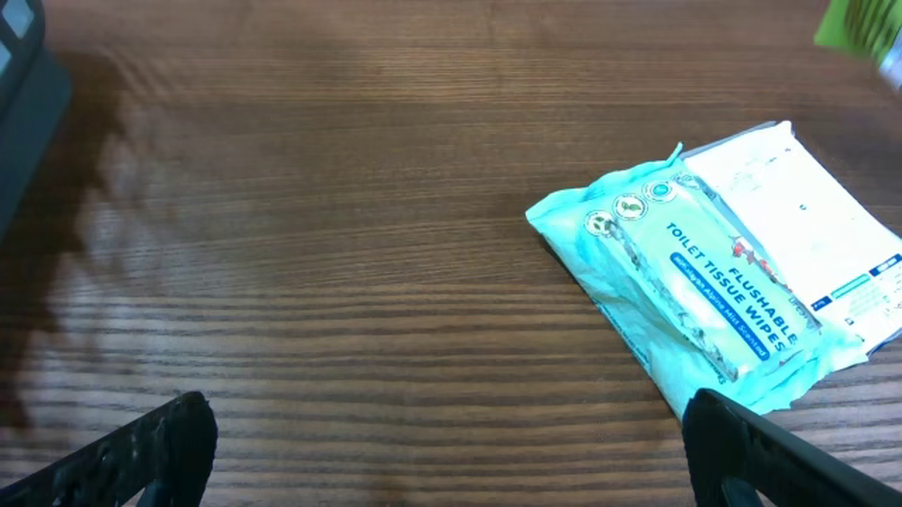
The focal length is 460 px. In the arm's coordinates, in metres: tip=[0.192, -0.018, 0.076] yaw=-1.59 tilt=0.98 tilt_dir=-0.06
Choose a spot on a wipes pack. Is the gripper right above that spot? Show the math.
Wipes pack: pixel (684, 279)
Where the gripper would land: (433, 461)
Error right in the picture ≈ 0.098 m
Error up in the picture ≈ 0.066 m
Picture right, in the arm's axes = (cos(yaw), sin(yaw)) = (cos(-1.59), sin(-1.59)) = (-0.019, -1.000)
Picture up, in the arm's axes = (-sin(yaw), cos(yaw)) = (1.000, -0.019)
Move = error right × picture right + error up × picture up = 0.098 × (-0.019, -1.000) + 0.066 × (1.000, -0.019) = (0.064, -0.099) m
Target = tip + move = (0.192, -0.018) + (0.064, -0.099) = (0.256, -0.117) m
Length of the move = √(0.064² + (-0.099)²) = 0.118 m
Lined up (within 0.02 m)? 0.118 ≥ 0.02, so no
